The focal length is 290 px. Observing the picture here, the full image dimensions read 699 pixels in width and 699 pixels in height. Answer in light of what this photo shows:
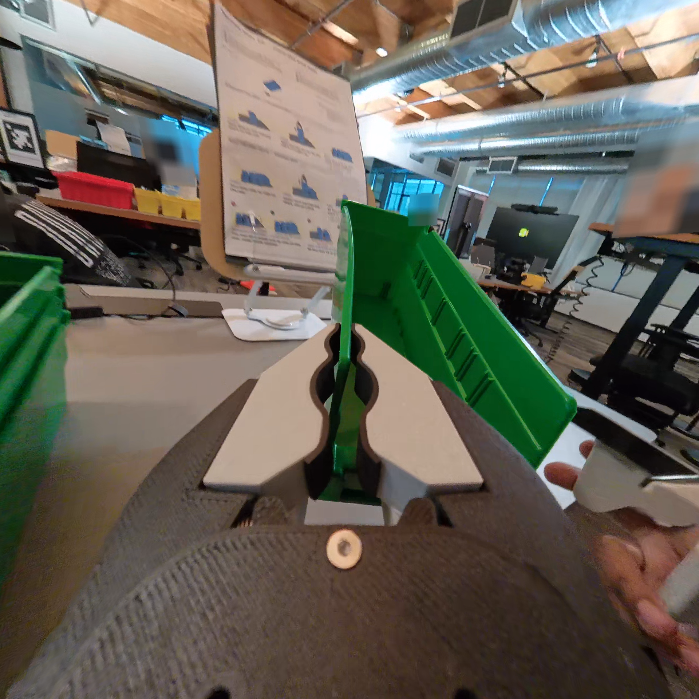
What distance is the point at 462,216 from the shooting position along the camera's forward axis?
1.465 m

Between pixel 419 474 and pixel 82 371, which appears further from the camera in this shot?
pixel 82 371

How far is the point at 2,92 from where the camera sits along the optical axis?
3794 millimetres

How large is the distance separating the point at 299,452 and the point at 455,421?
4.2 centimetres

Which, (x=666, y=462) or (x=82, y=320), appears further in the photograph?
(x=82, y=320)

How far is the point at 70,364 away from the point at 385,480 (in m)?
0.483

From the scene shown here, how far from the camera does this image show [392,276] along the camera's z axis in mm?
361

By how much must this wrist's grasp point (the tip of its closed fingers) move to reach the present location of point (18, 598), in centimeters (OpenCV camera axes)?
(-20.0, 16.5, 2.4)

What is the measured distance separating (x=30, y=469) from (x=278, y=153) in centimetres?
53.8

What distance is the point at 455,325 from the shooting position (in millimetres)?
223

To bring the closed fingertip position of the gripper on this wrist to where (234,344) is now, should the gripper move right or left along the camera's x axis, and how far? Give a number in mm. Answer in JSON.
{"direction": "left", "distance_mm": 209}

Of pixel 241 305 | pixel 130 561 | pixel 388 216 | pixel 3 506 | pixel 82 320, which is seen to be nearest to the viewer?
pixel 130 561

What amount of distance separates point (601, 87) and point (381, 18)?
333.7cm

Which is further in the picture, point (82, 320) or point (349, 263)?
point (82, 320)

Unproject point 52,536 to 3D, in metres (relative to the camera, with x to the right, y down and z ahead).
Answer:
(-0.211, 0.133, 0.208)

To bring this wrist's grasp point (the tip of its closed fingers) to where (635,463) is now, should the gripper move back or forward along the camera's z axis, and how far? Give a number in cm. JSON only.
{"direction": "forward", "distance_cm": 3.2}

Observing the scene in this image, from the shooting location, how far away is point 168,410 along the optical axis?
0.347 m

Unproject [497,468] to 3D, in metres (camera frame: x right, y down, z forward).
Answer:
(0.034, 0.027, 0.068)

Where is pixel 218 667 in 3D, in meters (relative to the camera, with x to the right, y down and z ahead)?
(-0.017, 0.042, 0.038)

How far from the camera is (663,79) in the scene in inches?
135.07

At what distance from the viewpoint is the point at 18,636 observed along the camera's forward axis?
0.164 metres

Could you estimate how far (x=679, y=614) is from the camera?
0.131 metres

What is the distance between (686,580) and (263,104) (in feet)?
2.365

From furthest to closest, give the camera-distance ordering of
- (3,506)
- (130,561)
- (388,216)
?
(388,216), (3,506), (130,561)

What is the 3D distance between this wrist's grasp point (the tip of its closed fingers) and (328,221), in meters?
0.474

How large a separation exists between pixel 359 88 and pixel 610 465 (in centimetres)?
551.1

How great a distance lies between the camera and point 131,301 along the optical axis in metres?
0.596
